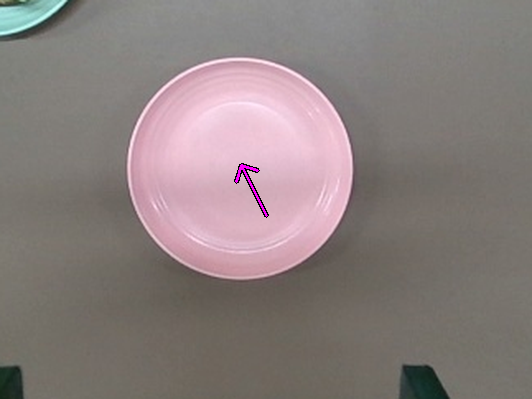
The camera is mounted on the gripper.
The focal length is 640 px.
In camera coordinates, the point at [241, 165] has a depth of 58.3 cm.
